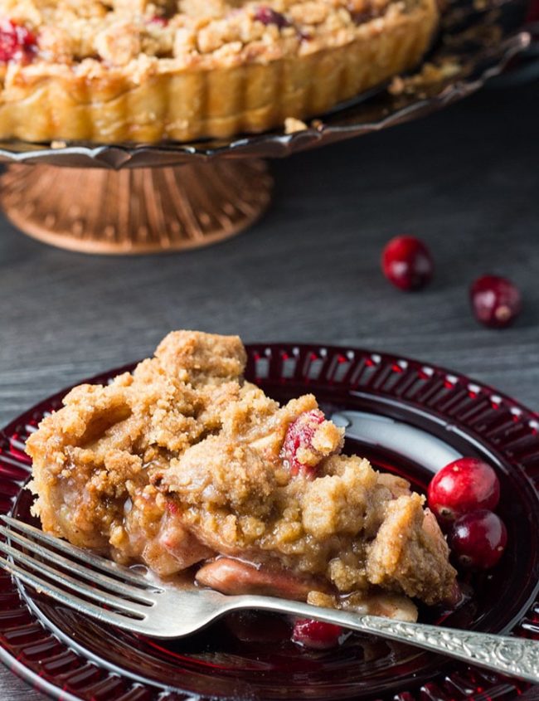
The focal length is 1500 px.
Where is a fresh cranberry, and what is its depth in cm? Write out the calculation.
Position in the image: (463, 489)
Edge pixels: (429, 504), (495, 474)
Span in the image = √((495 − 429)² + (504 − 474)²) = 72 px
True span ≈ 1.9 cm
Distance from the camera = focal length × true span / span in the image = 1500 × 1.9 / 72 = 39.6 cm
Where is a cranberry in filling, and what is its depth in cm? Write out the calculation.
Position in the image: (303, 443)
Edge pixels: (294, 475), (308, 411)
Span in the image = √((308 − 294)² + (475 − 411)²) = 66 px
True span ≈ 1.7 cm
Distance from the camera = focal length × true span / span in the image = 1500 × 1.7 / 66 = 38.6 cm
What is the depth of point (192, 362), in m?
0.414
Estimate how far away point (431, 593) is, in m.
0.372
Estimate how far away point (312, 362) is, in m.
0.465
